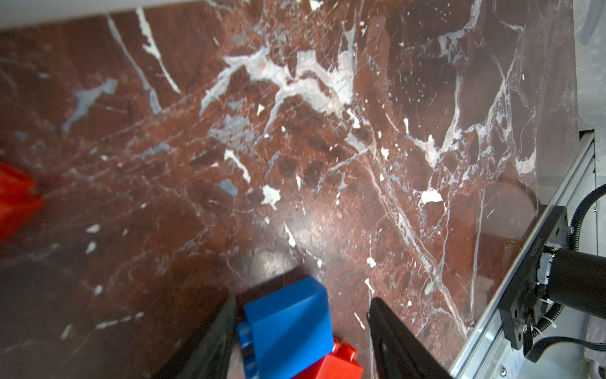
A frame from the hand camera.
Query: Distance of the loose blue lego at pixel (288, 328) from the lens, in centimetres? Leave out the unit.
Result: 10
Query: What is the distance between the camera and the surface at (456, 329), in centimetres? Leave out the unit.
Result: 20
Query: Between the surface at (204, 301) and the surface at (96, 81), which is at greater depth?
Result: surface at (204, 301)
Query: Between the surface at (287, 293) and the surface at (201, 366), which is at greater depth?
Result: surface at (287, 293)
Query: Estimate, in the real 3D scene, the distance from the surface at (287, 293) to the surface at (201, 366). Give it in centimetres. Leave out the unit.
Result: 5
Query: What is the distance between the camera and the surface at (350, 107), in centimetres? Leave out the unit.
Result: 12
